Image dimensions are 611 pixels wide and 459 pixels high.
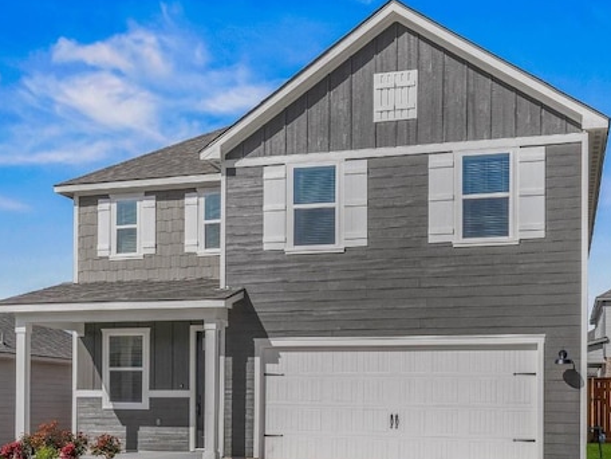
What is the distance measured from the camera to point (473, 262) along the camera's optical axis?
16328 mm

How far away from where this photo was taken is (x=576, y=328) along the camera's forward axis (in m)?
15.6

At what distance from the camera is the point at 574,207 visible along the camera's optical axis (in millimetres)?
15820

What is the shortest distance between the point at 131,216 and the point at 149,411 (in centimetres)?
409

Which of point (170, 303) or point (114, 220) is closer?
point (170, 303)

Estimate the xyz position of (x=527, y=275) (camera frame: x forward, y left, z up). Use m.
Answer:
(16.02, -3.66, -0.76)

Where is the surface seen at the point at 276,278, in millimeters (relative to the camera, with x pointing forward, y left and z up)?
(17424, 516, -877)

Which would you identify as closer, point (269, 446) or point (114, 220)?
point (269, 446)

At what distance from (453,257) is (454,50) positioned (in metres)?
3.55

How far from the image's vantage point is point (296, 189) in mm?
17535

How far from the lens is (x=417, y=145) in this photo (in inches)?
663

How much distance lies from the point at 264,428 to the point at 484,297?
456 centimetres

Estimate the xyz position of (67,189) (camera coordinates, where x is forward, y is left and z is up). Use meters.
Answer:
(20.90, 5.10, 0.85)

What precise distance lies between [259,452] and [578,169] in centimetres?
733

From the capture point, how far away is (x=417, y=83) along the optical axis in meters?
17.0

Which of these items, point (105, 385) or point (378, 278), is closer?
point (378, 278)

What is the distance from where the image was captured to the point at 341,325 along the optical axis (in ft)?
55.6

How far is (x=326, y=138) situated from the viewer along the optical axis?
1743 centimetres

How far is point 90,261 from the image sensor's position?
68.1 ft

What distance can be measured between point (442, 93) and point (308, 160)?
2.64 metres

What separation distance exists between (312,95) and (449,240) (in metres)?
3.66
